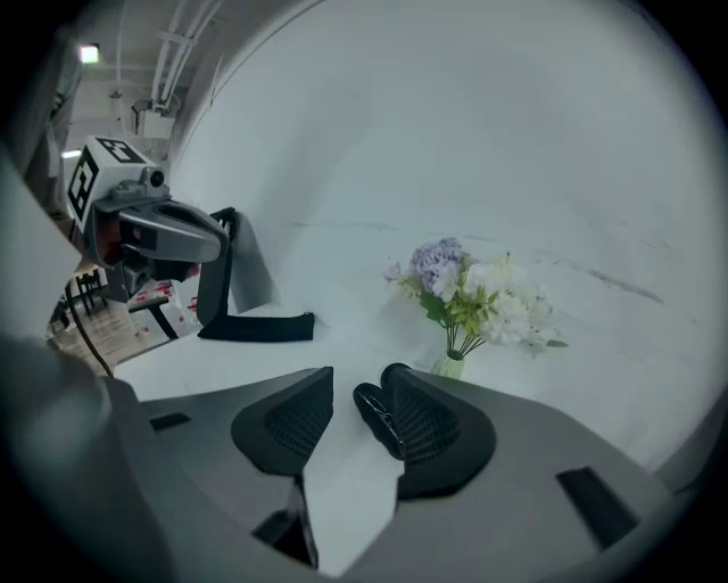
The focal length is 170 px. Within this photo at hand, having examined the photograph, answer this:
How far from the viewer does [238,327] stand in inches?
16.79

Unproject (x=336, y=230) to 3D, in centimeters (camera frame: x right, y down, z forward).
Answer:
(-7.0, -13.7, 40.2)

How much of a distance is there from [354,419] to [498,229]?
40.2cm

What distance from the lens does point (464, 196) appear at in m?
0.248

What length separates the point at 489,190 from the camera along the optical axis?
8.79 inches

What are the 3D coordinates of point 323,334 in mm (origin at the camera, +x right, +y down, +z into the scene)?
(-121, 137, 485)

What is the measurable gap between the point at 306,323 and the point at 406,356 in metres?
0.292

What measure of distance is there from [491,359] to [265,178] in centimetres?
81.8

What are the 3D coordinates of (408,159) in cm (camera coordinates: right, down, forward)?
(8.2, -23.8, 27.4)

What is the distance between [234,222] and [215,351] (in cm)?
59.7

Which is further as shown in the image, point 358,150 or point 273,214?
point 273,214

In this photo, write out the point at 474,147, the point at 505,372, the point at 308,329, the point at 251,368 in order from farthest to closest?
the point at 308,329 > the point at 251,368 > the point at 505,372 > the point at 474,147

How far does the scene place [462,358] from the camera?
24.0 cm

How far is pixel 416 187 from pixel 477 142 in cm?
13.4

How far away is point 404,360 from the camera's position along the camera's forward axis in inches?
16.02

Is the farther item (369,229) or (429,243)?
(369,229)

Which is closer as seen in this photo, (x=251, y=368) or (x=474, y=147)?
(x=474, y=147)

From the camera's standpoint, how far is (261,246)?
1.951 feet

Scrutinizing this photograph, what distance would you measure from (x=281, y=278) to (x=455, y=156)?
603 mm

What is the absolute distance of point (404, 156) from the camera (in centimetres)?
27.5

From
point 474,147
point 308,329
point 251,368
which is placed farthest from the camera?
point 308,329

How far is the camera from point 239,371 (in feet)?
1.061

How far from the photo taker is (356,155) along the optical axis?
1.046ft
